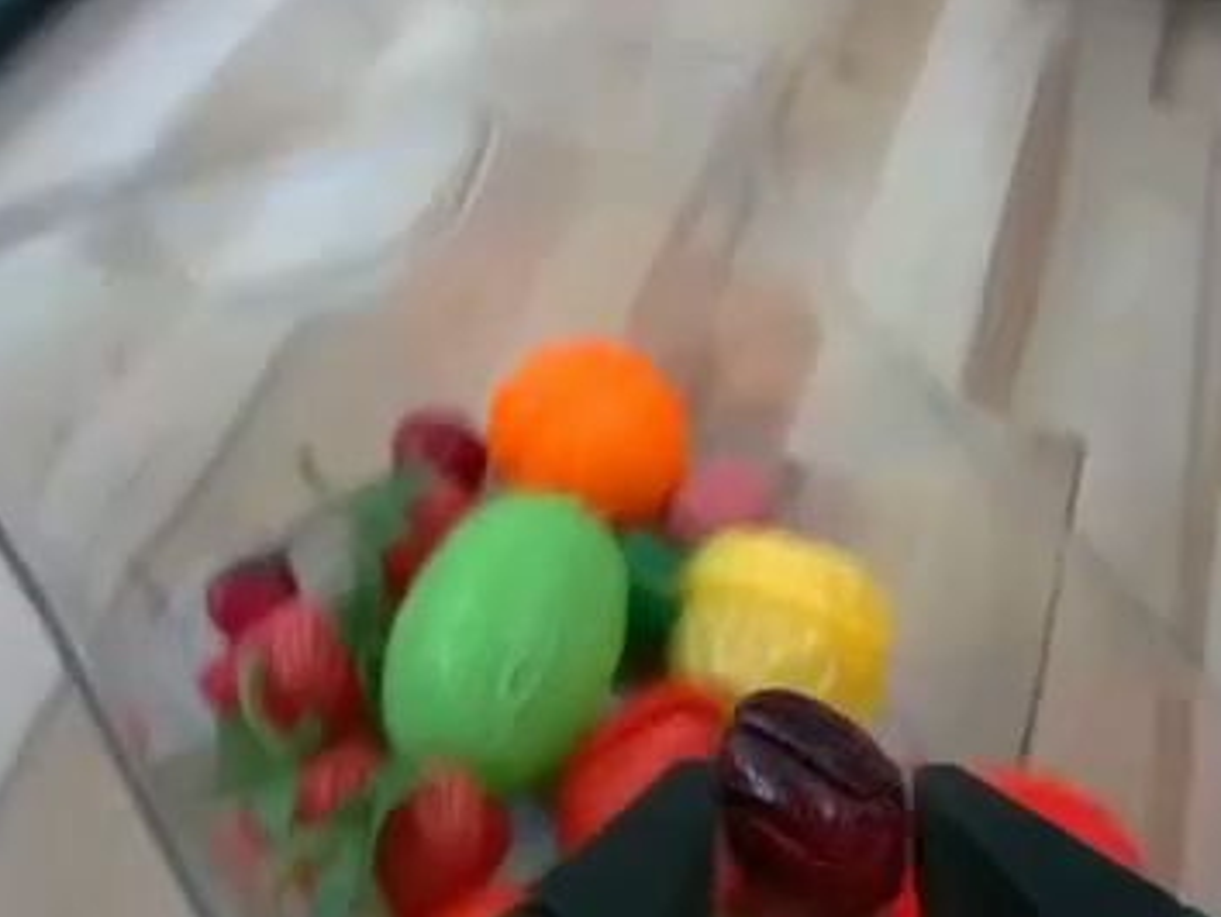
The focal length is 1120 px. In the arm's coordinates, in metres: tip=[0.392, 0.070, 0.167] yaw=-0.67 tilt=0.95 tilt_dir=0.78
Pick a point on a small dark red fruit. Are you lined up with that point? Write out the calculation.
Small dark red fruit: at (808, 804)
Where the gripper would land if it went straight down: (820, 809)
Offset right in the image ≈ -0.001 m
Offset up in the image ≈ 0.000 m
Image right, in the arm's axes = (cos(yaw), sin(yaw)) = (cos(-0.67), sin(-0.67)) = (0.784, -0.621)
Image up, in the arm's axes = (-sin(yaw), cos(yaw)) = (0.621, 0.784)
Move = offset right × image right + offset up × image up = -0.001 × (0.784, -0.621) + 0.000 × (0.621, 0.784) = (-0.001, 0.001) m
New position = tip + move = (0.392, 0.070) + (-0.001, 0.001) = (0.391, 0.071) m
Length of the move = √((-0.001)² + 0.001²) = 0.001 m
Lined up (within 0.02 m)? 0.001 < 0.02, so yes
